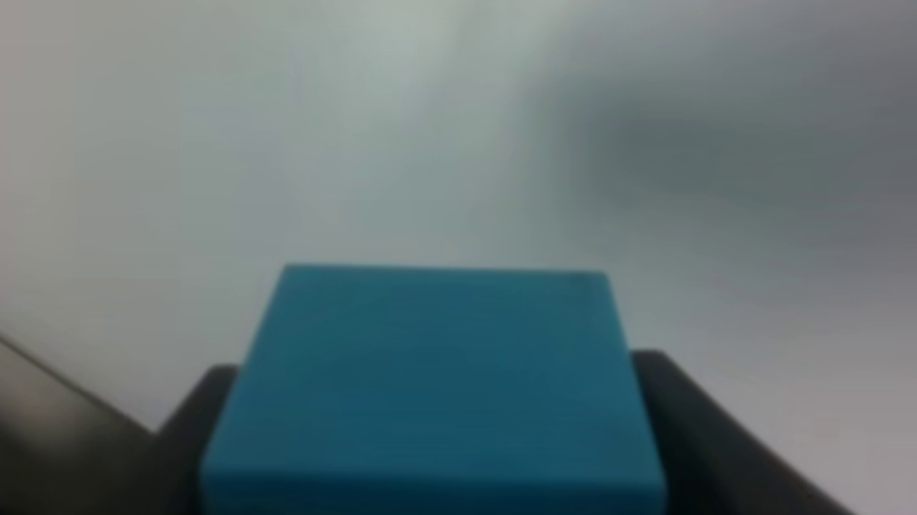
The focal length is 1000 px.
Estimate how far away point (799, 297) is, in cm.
22.1
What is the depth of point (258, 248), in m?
0.255
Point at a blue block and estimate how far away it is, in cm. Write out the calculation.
Pixel: (414, 408)
Opposite edges: (226, 407), (642, 407)
Size in pixels = 642 - 226 = 416 px
True size ≈ 4.0 cm
Distance = focal length × true size / size in pixels = 1000 × 4.0 / 416 = 9.6 cm
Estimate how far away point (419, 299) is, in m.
0.113
